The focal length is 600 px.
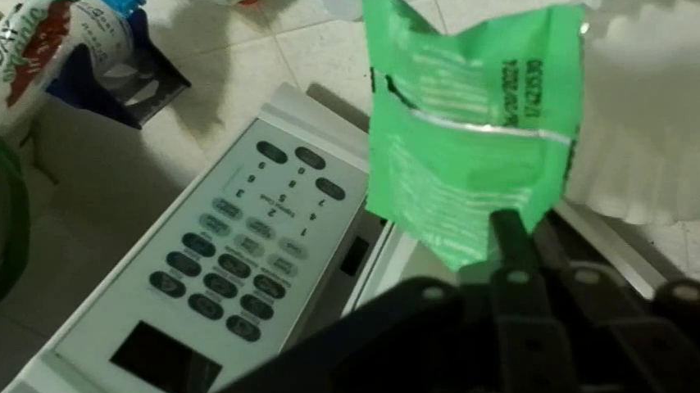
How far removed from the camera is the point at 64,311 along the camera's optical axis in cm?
59.0

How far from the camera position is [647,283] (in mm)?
331

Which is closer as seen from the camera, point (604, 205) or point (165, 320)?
point (165, 320)

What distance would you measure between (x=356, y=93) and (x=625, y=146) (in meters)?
0.166

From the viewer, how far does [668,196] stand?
0.310 metres

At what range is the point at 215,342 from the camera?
0.846ft

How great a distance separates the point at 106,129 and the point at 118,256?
162mm

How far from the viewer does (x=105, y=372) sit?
0.770 feet

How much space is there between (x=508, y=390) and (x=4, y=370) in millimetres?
577

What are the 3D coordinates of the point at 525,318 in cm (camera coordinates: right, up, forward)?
(3.1, -2.1, 10.4)

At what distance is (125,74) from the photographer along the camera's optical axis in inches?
16.46

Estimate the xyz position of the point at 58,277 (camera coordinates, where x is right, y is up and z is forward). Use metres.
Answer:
(-0.273, -0.076, 0.597)

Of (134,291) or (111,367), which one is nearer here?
(111,367)

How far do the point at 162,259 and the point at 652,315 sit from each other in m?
0.212

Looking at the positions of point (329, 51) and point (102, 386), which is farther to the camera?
point (329, 51)

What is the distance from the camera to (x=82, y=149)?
20.62 inches

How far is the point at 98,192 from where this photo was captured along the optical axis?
0.557 meters

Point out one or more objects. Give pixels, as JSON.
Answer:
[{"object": "green bag", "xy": [475, 118]}]
